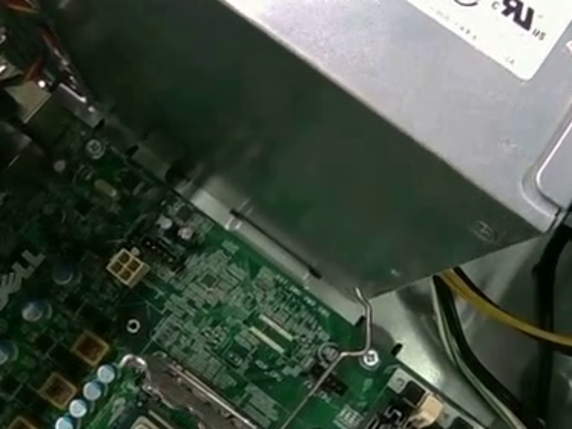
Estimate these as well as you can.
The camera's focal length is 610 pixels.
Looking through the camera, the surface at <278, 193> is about 18.0 centimetres away.
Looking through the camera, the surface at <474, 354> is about 22.6 centimetres away.
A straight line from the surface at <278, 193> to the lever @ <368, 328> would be 7.7 centimetres long.
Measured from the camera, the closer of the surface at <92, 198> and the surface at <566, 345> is the surface at <566, 345>.
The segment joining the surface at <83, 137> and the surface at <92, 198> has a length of 2.6 centimetres.
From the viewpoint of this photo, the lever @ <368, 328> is 22.9 centimetres away.
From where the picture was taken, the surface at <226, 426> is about 21.5 centimetres away.
